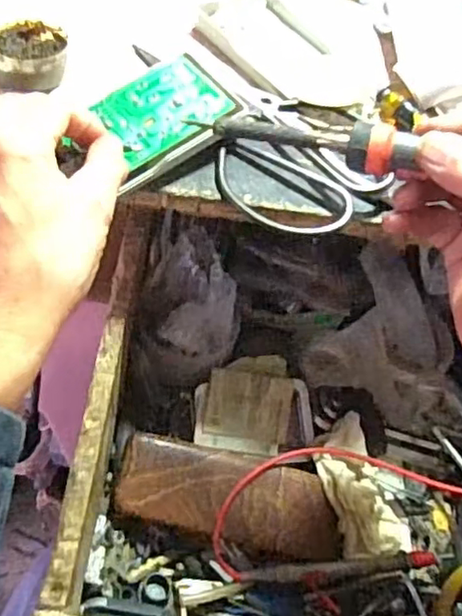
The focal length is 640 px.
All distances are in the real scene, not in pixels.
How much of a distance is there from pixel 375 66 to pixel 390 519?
0.321 meters

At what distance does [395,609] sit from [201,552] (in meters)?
0.129

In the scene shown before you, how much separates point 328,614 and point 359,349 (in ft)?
0.566

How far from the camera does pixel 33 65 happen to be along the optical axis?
1.240 ft

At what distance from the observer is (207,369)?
0.482m

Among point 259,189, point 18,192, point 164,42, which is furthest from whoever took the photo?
point 164,42

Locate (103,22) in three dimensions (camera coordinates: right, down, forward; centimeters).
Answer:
(-9.4, -21.1, 43.6)

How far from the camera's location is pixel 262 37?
448 millimetres

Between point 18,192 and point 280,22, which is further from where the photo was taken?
point 280,22

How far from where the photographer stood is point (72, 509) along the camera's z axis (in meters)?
0.372

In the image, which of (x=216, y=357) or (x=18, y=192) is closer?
(x=18, y=192)

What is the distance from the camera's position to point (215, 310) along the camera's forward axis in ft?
1.519

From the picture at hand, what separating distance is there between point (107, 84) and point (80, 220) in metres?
0.165

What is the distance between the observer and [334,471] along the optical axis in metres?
0.463

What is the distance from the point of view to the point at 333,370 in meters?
0.510

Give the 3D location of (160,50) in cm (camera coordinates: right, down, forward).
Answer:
(-5.0, -18.4, 42.9)

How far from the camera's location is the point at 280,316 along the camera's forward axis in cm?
51.6

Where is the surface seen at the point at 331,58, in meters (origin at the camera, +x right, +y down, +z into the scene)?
(0.074, -0.183, 0.451)

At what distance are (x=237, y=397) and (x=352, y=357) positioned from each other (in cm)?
9.2

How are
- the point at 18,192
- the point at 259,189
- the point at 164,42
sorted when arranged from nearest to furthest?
1. the point at 18,192
2. the point at 259,189
3. the point at 164,42

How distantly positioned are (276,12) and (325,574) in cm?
39.4

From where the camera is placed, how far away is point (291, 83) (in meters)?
0.433

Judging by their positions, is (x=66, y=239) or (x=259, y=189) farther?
(x=259, y=189)
